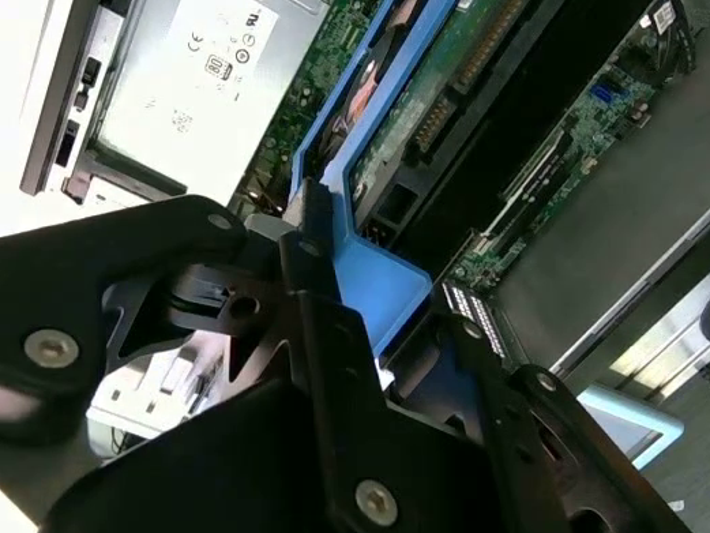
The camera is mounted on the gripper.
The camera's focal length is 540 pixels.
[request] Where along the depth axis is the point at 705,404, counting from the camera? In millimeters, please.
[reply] 1767 millimeters.
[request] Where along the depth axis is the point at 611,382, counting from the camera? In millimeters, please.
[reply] 590 millimeters.
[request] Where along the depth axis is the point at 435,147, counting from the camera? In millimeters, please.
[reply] 131 millimeters.
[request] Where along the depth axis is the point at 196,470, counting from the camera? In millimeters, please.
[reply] 64 millimeters.
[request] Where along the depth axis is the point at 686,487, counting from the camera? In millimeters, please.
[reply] 1981 millimeters.
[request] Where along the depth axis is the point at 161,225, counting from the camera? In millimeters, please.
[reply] 97 millimeters.
